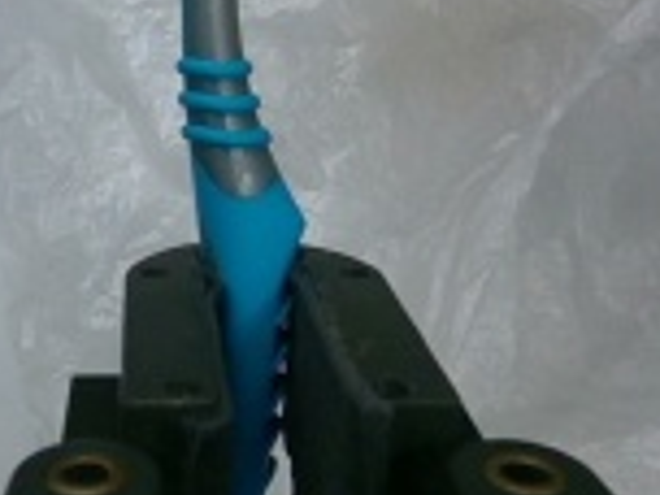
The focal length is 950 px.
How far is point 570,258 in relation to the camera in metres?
0.330

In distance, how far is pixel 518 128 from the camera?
216 mm

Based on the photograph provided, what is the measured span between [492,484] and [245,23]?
8.53 inches

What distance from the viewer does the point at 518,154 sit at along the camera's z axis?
20.5cm

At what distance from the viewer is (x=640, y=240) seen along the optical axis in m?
0.338

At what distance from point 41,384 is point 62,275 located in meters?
0.033

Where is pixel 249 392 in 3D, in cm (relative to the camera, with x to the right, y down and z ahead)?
(-0.9, 1.6, 10.6)

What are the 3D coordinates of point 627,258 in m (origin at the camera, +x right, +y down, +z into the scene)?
(0.096, 0.004, 0.334)

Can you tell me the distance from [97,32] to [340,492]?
22.2 centimetres

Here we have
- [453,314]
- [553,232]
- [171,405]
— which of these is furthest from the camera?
[553,232]

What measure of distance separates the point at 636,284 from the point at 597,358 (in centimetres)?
3.4

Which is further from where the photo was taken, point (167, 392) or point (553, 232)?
point (553, 232)

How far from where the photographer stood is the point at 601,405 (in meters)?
0.300

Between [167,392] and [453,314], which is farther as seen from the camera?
[453,314]

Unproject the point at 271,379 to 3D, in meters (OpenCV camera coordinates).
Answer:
(-0.007, 0.015, 0.108)

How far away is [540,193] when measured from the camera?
13.48 inches

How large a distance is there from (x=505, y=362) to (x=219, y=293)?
0.213 metres

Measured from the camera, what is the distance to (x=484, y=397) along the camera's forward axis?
295 mm

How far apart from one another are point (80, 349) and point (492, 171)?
0.415ft

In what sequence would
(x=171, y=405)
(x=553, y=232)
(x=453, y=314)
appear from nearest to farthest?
(x=171, y=405) → (x=453, y=314) → (x=553, y=232)

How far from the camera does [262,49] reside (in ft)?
0.875

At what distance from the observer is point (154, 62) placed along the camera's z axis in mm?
267

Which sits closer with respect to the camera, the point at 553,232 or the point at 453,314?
the point at 453,314
